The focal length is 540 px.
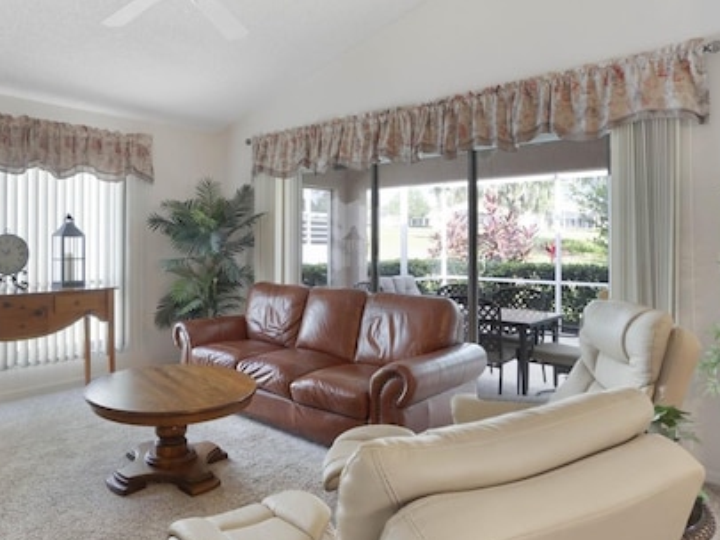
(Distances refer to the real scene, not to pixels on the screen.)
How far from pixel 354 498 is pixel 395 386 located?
6.76ft

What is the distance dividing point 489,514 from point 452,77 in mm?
3503

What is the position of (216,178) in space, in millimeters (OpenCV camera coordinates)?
(-1496, -948, 5329)

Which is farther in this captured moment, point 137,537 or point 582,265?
point 582,265

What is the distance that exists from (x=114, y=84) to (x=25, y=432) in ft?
8.72

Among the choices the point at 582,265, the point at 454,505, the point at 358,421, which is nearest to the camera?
the point at 454,505

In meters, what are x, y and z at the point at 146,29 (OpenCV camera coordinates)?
(-1.48, -1.67, 3.44)

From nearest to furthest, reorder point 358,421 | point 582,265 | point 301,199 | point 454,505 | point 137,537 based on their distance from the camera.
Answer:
point 454,505, point 137,537, point 358,421, point 582,265, point 301,199

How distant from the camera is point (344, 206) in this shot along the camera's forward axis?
475 cm

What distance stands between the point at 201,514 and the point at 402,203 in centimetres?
280

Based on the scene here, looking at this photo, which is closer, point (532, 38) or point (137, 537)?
point (137, 537)

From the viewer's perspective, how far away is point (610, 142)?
333 cm

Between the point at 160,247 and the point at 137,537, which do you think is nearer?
the point at 137,537

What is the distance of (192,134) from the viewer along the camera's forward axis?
511 cm

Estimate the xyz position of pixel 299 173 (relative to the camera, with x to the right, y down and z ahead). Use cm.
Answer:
(-56, -88, 475)

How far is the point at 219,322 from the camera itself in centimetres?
416

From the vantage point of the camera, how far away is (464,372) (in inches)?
131

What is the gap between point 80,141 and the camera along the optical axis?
4.13 metres

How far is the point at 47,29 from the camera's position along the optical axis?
3150 mm

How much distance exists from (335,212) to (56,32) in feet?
8.55

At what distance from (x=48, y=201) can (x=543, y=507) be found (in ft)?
14.3

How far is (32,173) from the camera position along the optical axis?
397 cm

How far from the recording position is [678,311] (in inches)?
124
